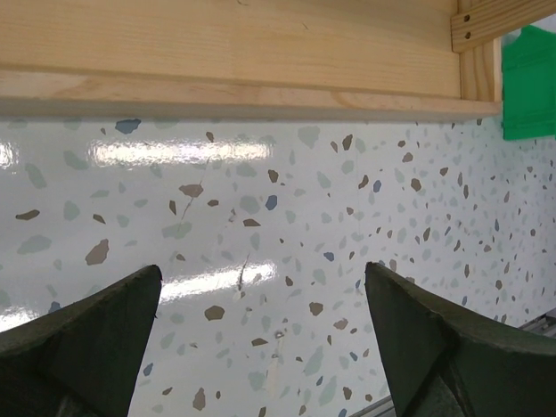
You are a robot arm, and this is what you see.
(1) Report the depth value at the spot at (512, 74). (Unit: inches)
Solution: 21 in
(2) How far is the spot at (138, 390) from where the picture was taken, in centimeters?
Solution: 29 cm
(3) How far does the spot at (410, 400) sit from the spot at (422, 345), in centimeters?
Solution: 2 cm
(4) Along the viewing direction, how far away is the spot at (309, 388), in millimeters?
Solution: 377 mm
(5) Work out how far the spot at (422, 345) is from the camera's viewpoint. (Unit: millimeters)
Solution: 91 mm
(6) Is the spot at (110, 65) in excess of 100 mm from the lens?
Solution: yes
